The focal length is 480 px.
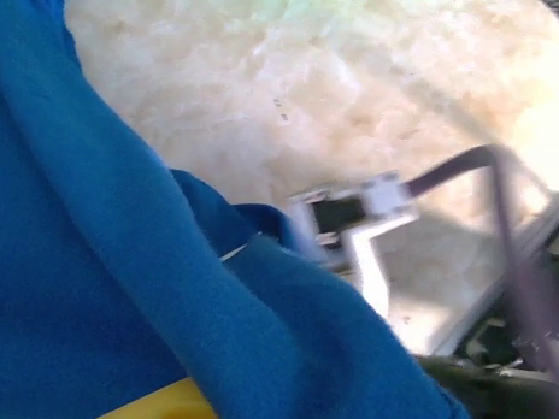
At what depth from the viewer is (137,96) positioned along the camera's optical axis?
36.5 cm

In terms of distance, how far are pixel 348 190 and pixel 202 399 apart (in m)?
0.13

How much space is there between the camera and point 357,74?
421 mm

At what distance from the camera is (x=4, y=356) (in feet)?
0.84

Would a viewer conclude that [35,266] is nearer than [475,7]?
Yes

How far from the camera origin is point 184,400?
0.241 ft

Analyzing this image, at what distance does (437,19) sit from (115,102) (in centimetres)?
31.5

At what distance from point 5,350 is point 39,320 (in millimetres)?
23

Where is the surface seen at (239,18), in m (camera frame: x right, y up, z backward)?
(-0.035, 0.165, -0.408)

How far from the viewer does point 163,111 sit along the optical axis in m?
0.37

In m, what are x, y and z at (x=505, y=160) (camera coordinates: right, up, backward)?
(0.203, 0.044, -0.432)

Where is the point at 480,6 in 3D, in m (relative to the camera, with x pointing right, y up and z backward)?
(0.202, 0.205, -0.481)

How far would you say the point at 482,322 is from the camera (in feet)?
1.23

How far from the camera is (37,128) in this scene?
0.29 metres

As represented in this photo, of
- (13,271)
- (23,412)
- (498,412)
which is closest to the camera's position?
(498,412)

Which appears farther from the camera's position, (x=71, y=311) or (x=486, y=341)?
(x=486, y=341)

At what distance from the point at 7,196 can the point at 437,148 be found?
1.109ft

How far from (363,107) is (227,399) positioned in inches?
14.48

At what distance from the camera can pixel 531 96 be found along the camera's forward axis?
462 millimetres

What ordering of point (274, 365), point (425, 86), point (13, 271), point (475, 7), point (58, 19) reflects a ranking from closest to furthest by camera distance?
point (274, 365) < point (13, 271) < point (58, 19) < point (425, 86) < point (475, 7)

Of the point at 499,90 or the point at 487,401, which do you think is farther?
the point at 499,90

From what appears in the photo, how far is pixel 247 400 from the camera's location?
7.3 centimetres

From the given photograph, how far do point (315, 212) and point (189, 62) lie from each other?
0.786 ft
